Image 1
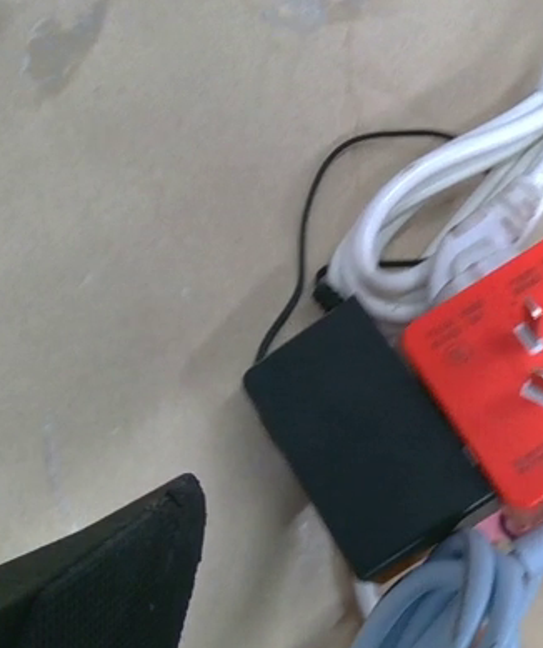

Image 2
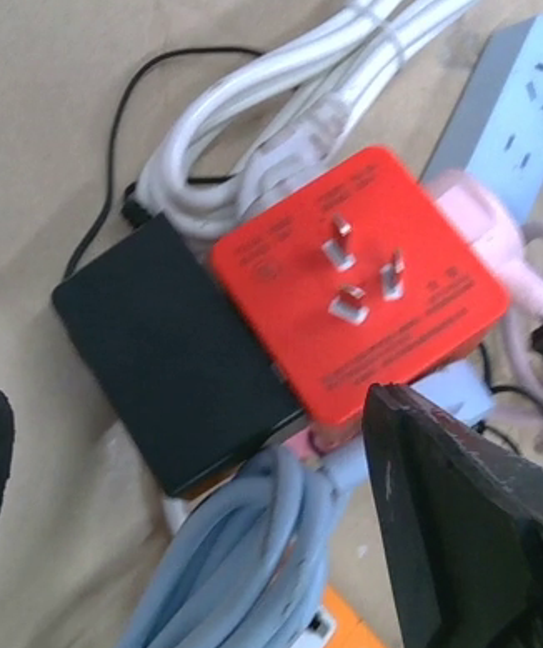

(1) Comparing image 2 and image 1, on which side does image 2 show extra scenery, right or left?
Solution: Right.
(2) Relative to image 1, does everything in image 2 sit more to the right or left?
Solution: Left.
